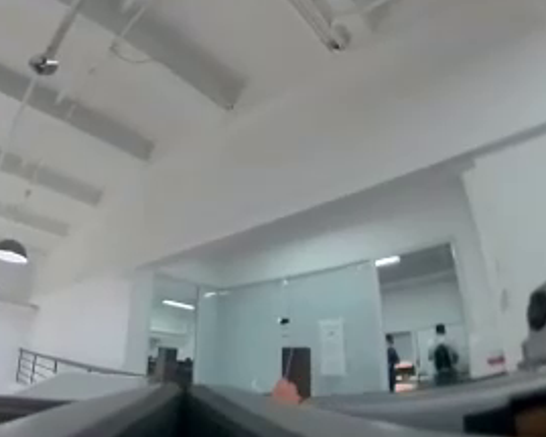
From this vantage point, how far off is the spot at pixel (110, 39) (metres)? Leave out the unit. 2.033
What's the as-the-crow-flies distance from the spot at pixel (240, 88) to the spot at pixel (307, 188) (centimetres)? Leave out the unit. 134.7
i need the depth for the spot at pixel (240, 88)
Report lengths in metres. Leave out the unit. 2.921
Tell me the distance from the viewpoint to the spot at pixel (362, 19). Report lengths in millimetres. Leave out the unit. 2118
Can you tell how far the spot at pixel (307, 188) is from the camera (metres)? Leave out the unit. 2.268
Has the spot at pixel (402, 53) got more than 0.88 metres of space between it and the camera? Yes.
